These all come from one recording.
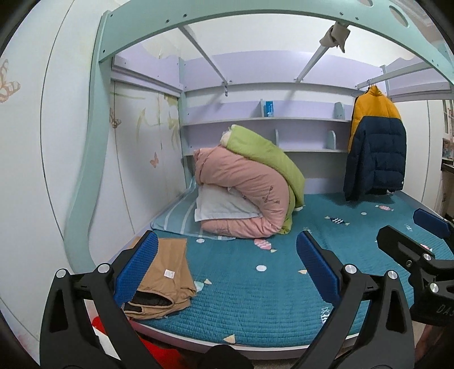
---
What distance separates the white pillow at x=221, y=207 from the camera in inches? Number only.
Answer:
36
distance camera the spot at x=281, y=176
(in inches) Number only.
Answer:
36
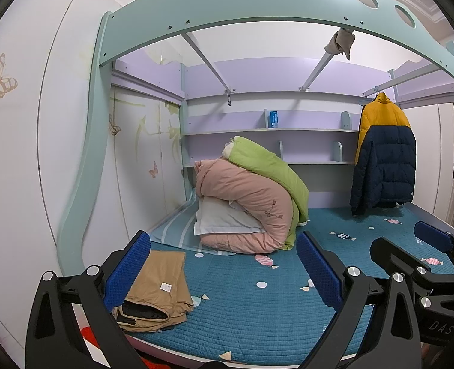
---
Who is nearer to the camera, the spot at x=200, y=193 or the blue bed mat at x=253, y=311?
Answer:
blue bed mat at x=253, y=311
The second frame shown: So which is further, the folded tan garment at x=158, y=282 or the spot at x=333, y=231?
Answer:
spot at x=333, y=231
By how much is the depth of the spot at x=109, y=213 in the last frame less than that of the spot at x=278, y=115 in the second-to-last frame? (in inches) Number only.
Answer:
22
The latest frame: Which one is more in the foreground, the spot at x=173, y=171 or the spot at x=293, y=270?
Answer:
spot at x=293, y=270
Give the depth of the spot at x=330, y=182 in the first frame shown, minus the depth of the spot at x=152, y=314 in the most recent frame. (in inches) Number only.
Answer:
35
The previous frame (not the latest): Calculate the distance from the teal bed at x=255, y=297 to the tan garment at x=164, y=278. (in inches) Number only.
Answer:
13
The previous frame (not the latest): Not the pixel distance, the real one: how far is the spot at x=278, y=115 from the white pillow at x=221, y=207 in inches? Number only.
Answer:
34
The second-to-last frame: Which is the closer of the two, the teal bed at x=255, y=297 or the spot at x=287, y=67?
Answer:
teal bed at x=255, y=297
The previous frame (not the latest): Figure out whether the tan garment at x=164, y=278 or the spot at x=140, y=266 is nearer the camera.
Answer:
spot at x=140, y=266
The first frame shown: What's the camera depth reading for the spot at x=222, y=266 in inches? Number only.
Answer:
28
